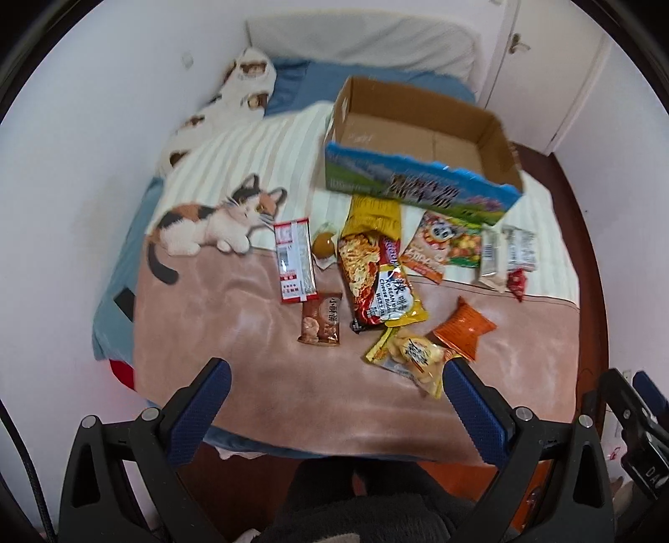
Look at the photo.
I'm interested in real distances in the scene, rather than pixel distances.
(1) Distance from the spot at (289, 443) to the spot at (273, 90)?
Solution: I'd say 157.3 centimetres.
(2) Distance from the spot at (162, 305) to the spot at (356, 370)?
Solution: I'd say 40.3 centimetres.
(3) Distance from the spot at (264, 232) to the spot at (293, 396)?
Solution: I'd say 28.3 centimetres.
